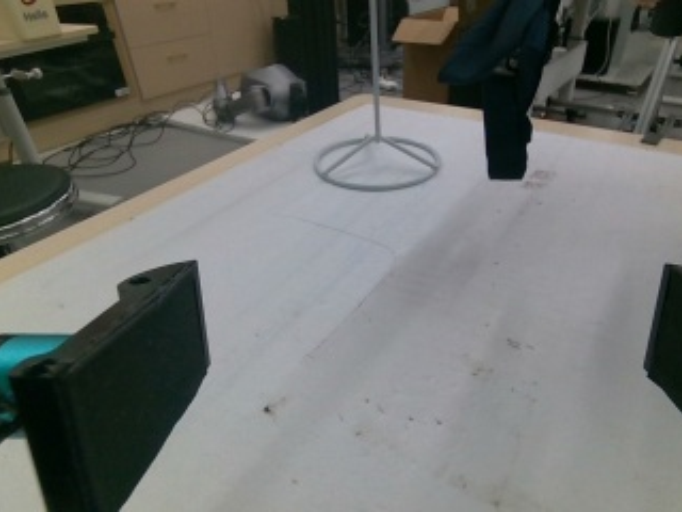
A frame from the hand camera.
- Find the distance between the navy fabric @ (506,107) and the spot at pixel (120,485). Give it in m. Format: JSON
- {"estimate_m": 0.200}
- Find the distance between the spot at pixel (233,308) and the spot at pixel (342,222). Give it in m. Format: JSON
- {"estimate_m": 0.129}
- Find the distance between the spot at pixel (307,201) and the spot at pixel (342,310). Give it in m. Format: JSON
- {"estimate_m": 0.160}
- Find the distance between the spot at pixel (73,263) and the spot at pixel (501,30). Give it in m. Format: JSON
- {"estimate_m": 0.347}
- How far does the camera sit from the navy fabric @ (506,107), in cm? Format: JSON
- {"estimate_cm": 20.4}
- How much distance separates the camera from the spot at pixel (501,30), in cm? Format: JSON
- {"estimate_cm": 19.0}
